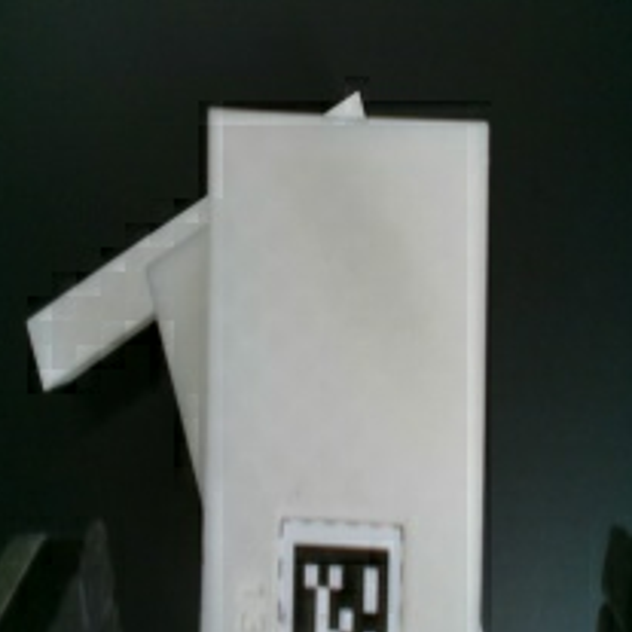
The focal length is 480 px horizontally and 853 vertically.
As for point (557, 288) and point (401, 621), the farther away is point (557, 288).
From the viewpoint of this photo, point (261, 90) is 26.4 cm away.
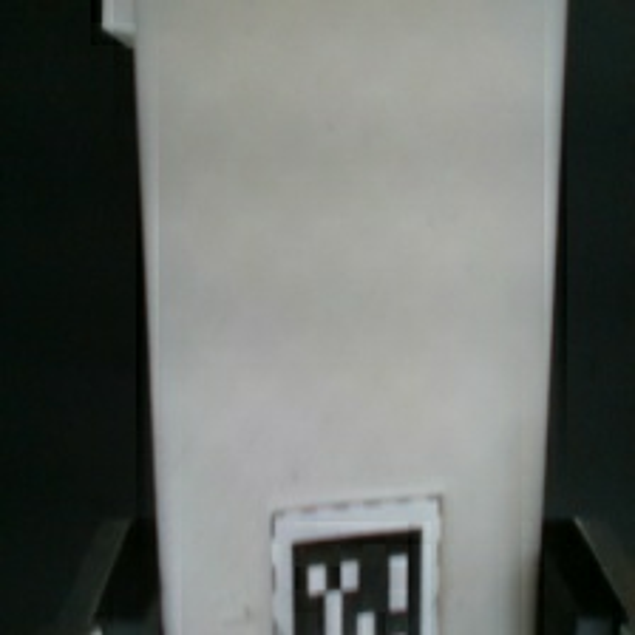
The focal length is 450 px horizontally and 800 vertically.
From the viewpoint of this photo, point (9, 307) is 20.8 cm away.
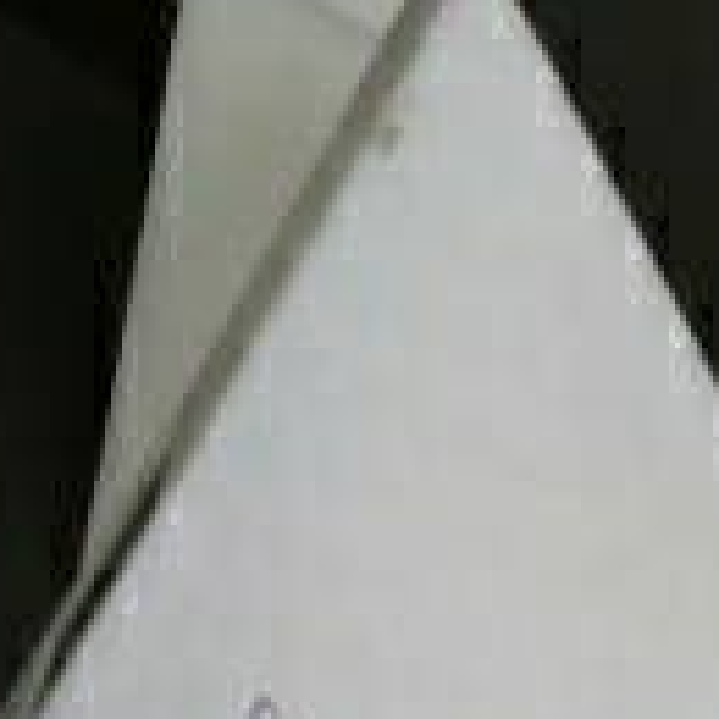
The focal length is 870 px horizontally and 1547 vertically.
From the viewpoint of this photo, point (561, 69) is 26.9 cm away.
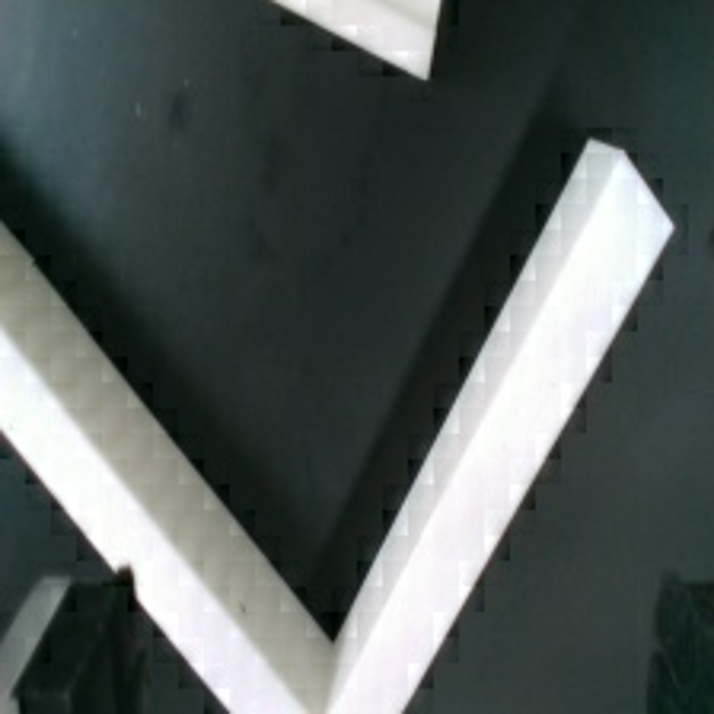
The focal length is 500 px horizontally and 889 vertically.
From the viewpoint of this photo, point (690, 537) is 19.5 cm away.
